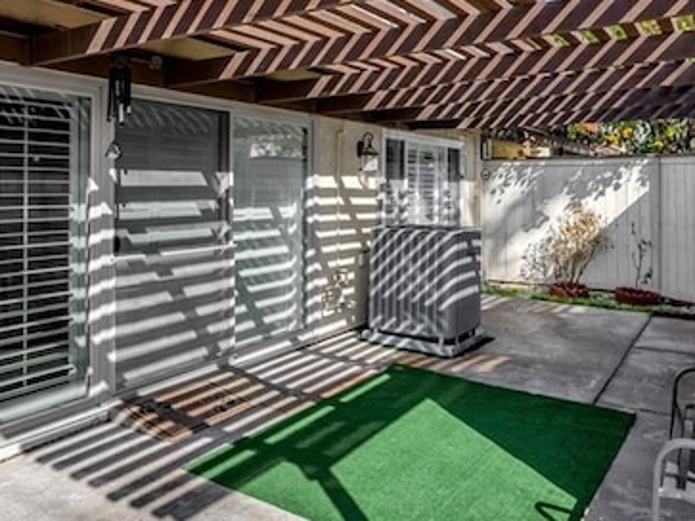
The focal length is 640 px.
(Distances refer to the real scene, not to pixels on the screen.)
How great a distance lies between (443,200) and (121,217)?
6.85 m

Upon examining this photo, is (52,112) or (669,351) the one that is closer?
(52,112)

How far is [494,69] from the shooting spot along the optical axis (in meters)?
5.40

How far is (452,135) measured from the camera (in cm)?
1102

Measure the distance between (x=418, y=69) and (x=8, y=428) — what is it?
440cm

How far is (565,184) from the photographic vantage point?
11.7 m

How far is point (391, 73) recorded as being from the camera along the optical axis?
589cm

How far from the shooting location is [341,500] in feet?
13.0

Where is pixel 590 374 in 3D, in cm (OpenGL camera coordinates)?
(247, -115, -674)

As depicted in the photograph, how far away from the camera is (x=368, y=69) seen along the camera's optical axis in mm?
5929

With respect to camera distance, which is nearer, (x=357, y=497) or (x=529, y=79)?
(x=357, y=497)

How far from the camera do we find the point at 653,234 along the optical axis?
11.0 m

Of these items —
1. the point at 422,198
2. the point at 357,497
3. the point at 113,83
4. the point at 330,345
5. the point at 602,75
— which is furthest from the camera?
the point at 422,198

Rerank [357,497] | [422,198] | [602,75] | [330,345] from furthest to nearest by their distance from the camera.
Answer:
[422,198], [330,345], [602,75], [357,497]

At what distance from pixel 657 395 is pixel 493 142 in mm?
9020

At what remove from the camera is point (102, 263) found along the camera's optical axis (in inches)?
198

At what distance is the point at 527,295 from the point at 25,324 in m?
8.65

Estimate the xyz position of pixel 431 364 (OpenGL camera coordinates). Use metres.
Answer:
(0.89, -1.11, -6.97)

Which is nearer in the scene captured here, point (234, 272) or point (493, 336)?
point (234, 272)

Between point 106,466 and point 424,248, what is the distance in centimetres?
432

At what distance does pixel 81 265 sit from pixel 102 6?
1987mm

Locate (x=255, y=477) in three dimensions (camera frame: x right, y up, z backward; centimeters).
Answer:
(-61, -142, -425)

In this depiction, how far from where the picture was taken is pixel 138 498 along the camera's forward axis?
13.0 feet
